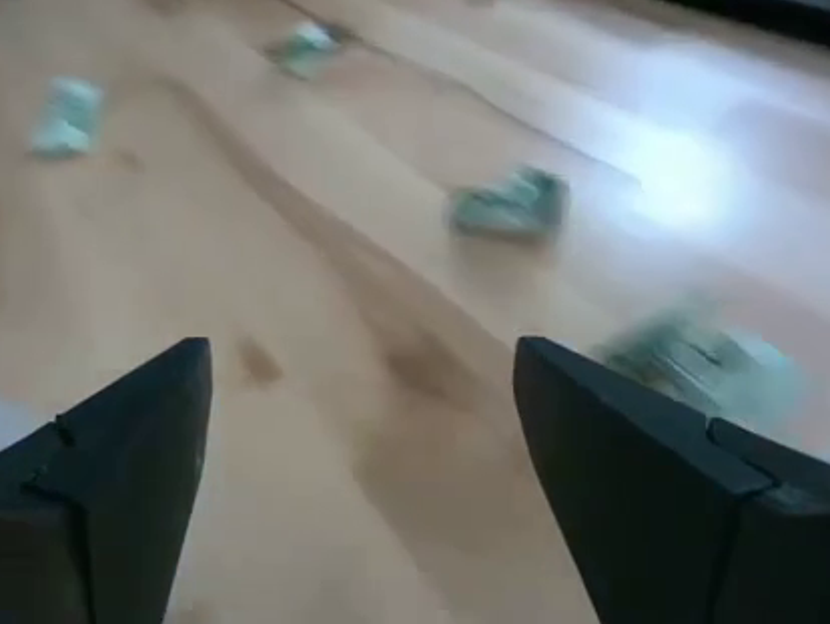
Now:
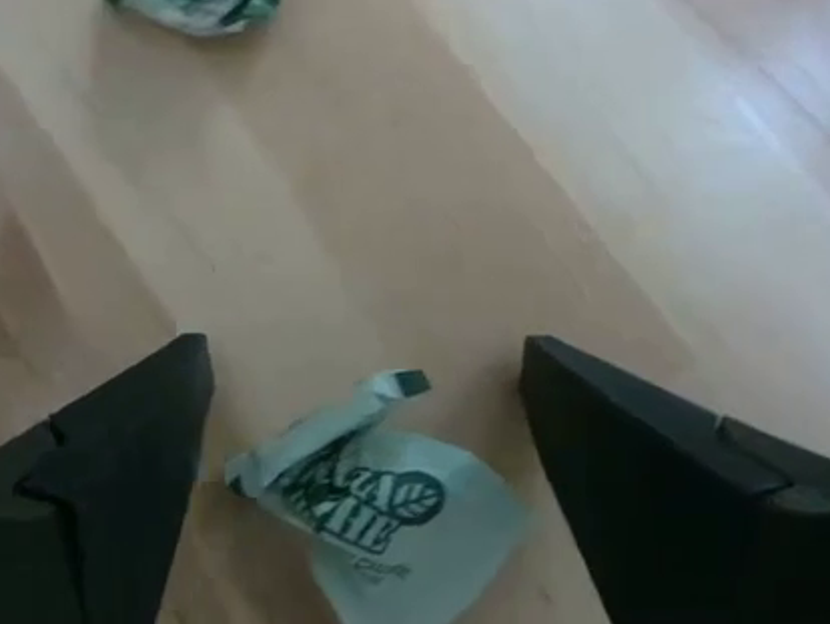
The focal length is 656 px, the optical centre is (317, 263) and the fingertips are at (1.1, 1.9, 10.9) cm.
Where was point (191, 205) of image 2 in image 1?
[534, 320]
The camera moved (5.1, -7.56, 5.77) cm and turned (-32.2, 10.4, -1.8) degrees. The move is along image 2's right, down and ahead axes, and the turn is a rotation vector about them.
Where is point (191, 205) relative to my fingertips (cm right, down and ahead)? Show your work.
In image 1: (534, 320)
Lens distortion: small
Without the rotation = (534, 320) rotated by (32.2, -10.4, 1.8) degrees = (426, -63)
Shift in y = -63 - 205 = -268 px
Pixels from centre = -63 - 263 = -326 px
Depth = (focal length * move down - pixels from centre * move ahead) / shift = (656 * (-7.56) - (-326) * 5.77) / (-268) = (-4959.36 - (-1881.02)) / (-268) = -3078.34 / (-268) = 11.5 cm
Right of the camera = (x - centre x) * depth / focal length = (191 - 317) * 11.5 / 656 = -2.2 cm
Down from the camera = (y - centre y) * depth / focal length = (205 - 263) * 11.5 / 656 = -1.0 cm
Offset = (right, down, depth) - fingertips = (-2.2, -1.0, 11.5) - (1.1, 1.9, 10.9) = (-3.3, -2.9, 0.6) cm
Between the fingers? no
